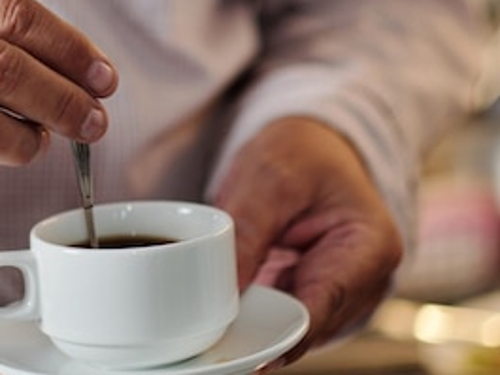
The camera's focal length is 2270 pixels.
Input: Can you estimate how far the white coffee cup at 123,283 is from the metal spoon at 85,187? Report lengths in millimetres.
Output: About 53 mm.
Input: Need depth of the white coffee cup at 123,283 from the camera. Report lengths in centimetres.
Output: Depth: 90.7 cm.
